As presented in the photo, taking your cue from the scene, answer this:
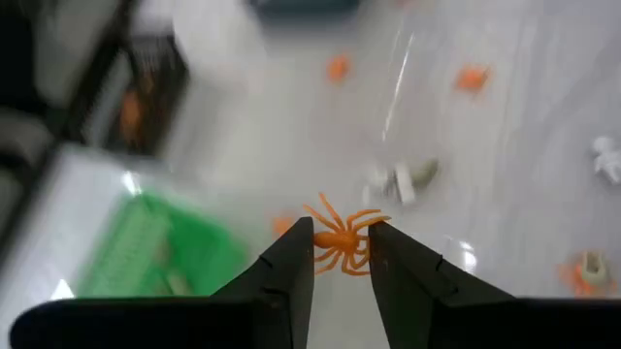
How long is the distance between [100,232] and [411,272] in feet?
1.206

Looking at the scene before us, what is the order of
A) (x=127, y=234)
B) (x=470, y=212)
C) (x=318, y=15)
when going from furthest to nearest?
(x=318, y=15)
(x=127, y=234)
(x=470, y=212)

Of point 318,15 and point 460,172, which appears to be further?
point 318,15

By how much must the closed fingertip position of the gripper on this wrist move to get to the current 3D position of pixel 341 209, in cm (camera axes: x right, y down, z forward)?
(1.4, 0.9, 16.1)

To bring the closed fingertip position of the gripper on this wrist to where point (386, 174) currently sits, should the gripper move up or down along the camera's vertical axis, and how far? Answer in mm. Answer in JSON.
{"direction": "up", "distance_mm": 22}

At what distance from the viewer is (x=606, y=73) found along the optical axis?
0.246 meters

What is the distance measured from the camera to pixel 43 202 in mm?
372

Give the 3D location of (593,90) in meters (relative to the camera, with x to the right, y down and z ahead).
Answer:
(0.220, -0.068, 0.244)

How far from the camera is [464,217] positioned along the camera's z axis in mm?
242

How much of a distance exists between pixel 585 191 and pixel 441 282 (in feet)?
0.771

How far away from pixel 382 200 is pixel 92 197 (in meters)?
0.321

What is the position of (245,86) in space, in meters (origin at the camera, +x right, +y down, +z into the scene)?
(-0.074, -0.099, 0.342)

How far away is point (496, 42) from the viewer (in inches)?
10.97

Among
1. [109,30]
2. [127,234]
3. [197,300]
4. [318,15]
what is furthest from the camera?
[109,30]

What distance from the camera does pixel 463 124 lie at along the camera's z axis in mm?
264

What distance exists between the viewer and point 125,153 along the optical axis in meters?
0.349

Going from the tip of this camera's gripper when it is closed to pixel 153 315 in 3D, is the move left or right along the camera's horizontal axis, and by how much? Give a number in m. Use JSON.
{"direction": "left", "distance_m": 0.028}

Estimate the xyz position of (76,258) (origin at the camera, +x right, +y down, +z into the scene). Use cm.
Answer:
(-25.4, 8.7, 33.3)

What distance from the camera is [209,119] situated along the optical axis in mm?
341

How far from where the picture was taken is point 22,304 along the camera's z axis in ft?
1.093

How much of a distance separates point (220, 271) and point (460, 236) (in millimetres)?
189

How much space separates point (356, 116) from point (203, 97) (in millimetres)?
178

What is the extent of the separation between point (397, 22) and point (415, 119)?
11.1 centimetres

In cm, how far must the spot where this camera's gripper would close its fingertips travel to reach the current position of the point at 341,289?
15.8

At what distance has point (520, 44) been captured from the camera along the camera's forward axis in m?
0.272

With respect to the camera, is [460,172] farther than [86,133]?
No

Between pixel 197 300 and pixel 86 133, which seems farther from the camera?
pixel 86 133
